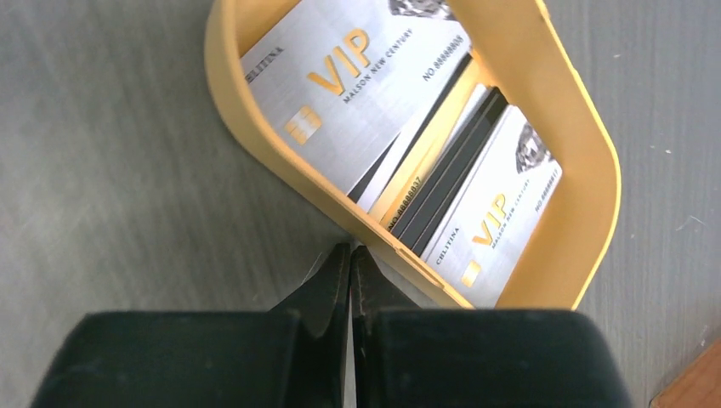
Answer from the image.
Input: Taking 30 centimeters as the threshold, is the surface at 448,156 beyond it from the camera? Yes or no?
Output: No.
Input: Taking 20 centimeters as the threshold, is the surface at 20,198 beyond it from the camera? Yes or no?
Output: No.
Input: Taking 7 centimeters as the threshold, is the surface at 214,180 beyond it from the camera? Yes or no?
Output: Yes.
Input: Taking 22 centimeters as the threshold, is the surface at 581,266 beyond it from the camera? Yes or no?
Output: No.
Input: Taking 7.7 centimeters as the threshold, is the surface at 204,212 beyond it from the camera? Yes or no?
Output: Yes.
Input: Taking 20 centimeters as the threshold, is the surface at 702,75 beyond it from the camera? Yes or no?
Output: Yes.
